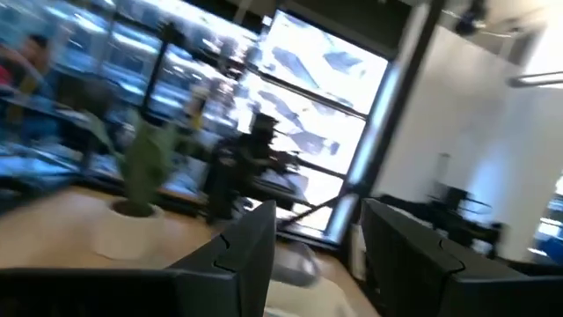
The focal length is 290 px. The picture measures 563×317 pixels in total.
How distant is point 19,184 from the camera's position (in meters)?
0.54

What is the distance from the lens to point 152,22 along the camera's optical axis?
9.637 ft

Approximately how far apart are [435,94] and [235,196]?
2943 mm

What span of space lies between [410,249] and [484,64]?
12.202 ft

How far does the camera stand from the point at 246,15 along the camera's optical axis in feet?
10.27

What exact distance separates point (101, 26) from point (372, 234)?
11.468ft

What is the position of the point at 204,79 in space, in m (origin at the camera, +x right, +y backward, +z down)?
(-0.756, -2.702, -0.779)

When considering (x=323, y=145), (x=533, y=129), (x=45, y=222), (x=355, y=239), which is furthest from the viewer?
(x=323, y=145)

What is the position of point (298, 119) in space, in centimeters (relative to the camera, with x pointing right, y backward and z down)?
(18.6, -364.2, -54.0)

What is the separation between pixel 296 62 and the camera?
347.7 cm

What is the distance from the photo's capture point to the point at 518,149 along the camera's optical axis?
267.9 cm

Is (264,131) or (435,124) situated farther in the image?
(435,124)

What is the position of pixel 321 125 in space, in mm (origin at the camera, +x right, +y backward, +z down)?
(486, -3699, -469)

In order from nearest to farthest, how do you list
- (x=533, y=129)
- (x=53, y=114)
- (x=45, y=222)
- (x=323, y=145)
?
(x=45, y=222), (x=53, y=114), (x=533, y=129), (x=323, y=145)

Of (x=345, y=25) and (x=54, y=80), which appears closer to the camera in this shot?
(x=54, y=80)

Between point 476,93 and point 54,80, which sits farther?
point 476,93

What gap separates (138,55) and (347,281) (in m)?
3.06

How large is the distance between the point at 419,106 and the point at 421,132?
283mm

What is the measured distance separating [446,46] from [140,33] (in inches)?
124.55

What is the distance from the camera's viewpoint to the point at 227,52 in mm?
3156

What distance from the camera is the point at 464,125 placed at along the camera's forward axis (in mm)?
3027

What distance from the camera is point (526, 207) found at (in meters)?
2.53

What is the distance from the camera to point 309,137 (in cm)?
369.8
